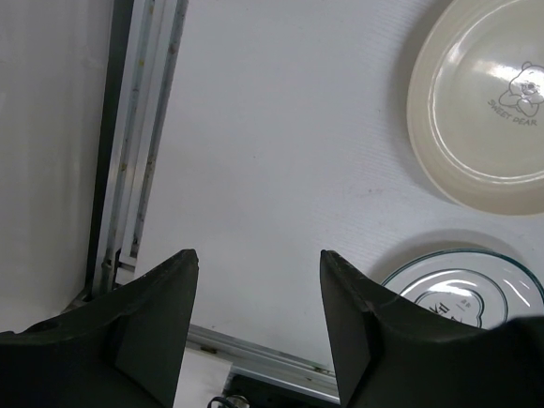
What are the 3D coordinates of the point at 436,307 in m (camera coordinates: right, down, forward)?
(0.167, 0.104, 0.367)

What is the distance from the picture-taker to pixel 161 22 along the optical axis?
1.033ft

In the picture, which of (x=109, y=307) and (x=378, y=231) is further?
(x=378, y=231)

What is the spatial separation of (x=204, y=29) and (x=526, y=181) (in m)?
0.297

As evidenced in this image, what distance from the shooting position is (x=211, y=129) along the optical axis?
1.079 ft

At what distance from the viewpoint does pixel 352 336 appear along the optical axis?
87 millimetres

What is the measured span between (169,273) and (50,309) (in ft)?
1.193

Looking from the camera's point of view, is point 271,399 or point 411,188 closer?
point 411,188

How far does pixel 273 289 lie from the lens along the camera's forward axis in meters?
0.382

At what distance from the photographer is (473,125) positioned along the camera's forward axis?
0.298 metres

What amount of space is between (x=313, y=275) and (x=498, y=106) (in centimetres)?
21.8

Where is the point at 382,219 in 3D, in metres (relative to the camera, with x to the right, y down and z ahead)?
(0.103, 0.015, 0.344)

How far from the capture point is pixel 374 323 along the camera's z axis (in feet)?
0.240

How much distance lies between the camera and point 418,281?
1.175 feet

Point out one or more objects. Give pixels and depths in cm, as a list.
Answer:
- thin-rimmed plate (465, 281): 35.4 cm
- cream plate (492, 99): 29.1 cm

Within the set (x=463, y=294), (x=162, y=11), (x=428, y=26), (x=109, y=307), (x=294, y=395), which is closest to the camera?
(x=109, y=307)

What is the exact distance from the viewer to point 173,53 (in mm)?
316

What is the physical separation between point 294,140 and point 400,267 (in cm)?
16.2
